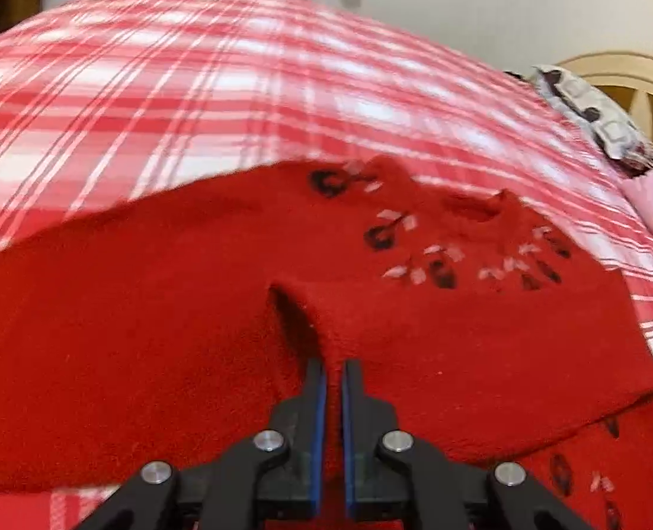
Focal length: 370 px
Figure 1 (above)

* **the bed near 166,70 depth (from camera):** 13 in
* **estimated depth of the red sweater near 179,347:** 6 in
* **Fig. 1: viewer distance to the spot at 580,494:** 6 in
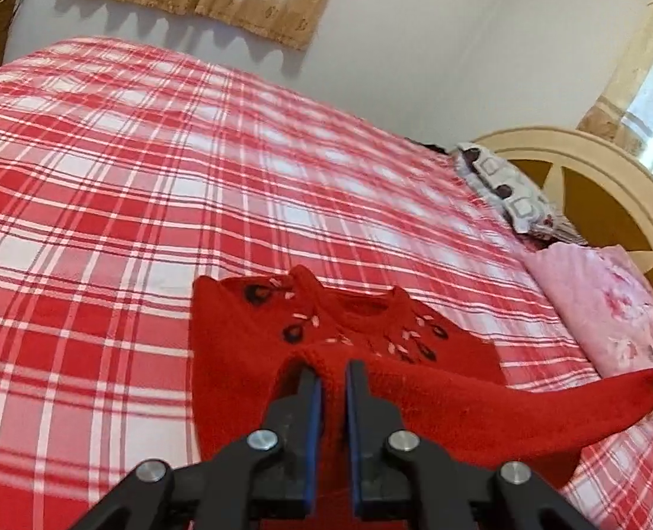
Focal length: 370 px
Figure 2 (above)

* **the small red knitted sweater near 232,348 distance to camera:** 11 in
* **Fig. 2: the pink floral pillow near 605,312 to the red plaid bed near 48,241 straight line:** 42 in
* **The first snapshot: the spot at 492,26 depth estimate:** 66 in
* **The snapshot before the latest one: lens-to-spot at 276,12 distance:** 27 in
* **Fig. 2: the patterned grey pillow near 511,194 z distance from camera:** 45 in
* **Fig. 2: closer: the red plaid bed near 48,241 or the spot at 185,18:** the red plaid bed near 48,241
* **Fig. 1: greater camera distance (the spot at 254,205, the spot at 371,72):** the spot at 371,72
